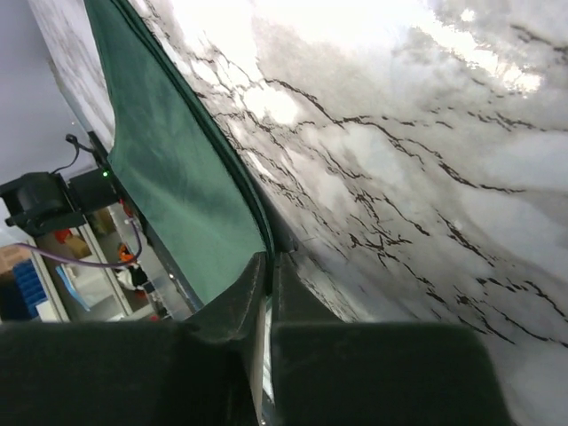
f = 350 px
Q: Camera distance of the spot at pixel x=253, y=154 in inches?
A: 5.9in, roughly.
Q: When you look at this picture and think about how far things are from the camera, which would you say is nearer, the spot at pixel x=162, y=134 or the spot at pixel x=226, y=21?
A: I'd say the spot at pixel x=226, y=21.
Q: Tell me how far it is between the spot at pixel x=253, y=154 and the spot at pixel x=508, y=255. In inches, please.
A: It comes to 4.1in.
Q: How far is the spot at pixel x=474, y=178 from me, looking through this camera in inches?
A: It's 2.9in away.
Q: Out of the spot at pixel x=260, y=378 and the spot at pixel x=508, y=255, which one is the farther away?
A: The spot at pixel x=260, y=378 is more distant.
